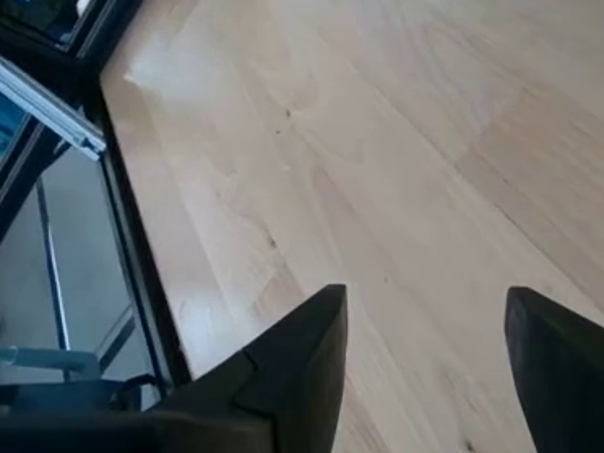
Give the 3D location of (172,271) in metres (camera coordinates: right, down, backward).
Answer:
(-0.081, 0.029, -0.354)

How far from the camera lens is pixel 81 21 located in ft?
1.878

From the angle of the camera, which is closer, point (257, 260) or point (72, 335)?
point (257, 260)

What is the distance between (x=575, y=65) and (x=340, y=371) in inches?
5.94

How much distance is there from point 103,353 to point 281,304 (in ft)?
7.248

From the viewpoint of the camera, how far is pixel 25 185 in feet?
2.009

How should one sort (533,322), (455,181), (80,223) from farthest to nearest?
(80,223), (455,181), (533,322)

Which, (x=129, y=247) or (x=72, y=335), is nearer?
(x=129, y=247)

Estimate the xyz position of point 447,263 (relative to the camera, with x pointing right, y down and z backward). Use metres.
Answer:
(0.057, 0.015, -0.200)

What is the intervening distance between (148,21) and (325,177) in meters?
0.321

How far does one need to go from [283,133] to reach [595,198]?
18.1 cm

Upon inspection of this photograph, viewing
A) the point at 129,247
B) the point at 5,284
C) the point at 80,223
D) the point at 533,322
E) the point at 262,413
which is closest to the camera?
the point at 262,413

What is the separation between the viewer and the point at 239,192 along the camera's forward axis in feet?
1.051

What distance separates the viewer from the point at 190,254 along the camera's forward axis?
34.4 centimetres

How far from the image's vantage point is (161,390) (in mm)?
321

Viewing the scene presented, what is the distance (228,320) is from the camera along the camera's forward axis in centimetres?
29.7

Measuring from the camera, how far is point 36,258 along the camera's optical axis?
10.324 ft

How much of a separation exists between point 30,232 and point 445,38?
138.91 inches

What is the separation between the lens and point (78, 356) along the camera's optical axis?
125.9cm

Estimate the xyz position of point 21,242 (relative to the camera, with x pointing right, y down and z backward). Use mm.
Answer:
(-1639, 95, -3409)

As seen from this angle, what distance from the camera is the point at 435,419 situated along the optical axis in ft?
0.615

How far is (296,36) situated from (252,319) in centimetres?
16.7

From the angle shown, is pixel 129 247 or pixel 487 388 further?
pixel 129 247
